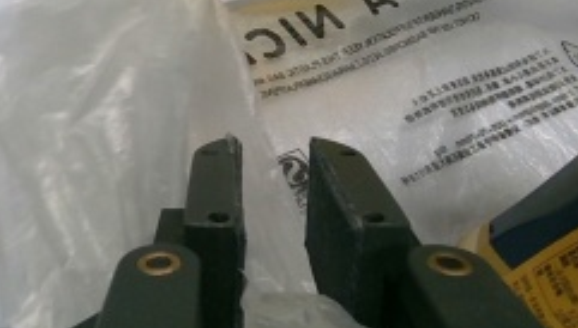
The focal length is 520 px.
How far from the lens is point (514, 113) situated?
0.676ft

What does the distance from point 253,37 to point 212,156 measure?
4.13 inches

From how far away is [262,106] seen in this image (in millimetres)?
184

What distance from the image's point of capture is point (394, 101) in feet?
0.649

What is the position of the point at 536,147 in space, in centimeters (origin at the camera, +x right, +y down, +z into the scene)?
(8.7, -0.6, 19.8)

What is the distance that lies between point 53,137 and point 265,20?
0.096m

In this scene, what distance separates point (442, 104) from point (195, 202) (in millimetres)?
139

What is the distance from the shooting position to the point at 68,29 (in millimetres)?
178

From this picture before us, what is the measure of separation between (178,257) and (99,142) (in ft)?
0.311

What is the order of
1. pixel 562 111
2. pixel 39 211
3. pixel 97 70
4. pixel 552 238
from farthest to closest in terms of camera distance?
1. pixel 562 111
2. pixel 97 70
3. pixel 39 211
4. pixel 552 238

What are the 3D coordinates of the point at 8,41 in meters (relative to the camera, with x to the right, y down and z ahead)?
(-0.102, -0.045, 0.177)

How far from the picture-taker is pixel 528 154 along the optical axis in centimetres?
19.6

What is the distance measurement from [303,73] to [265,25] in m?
0.027

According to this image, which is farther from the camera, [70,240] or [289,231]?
[289,231]

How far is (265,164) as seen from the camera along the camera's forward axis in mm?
170

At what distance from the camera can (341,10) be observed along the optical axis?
8.53 inches

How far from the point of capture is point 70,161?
0.153 meters

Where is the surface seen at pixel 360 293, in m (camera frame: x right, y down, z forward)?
(0.011, 0.020, 0.083)

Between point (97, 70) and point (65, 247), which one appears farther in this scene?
point (97, 70)

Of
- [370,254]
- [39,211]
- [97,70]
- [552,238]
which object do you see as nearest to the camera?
[370,254]

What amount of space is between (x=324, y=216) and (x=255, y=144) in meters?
0.079

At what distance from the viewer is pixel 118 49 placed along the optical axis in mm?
173

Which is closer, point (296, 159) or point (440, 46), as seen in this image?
point (296, 159)
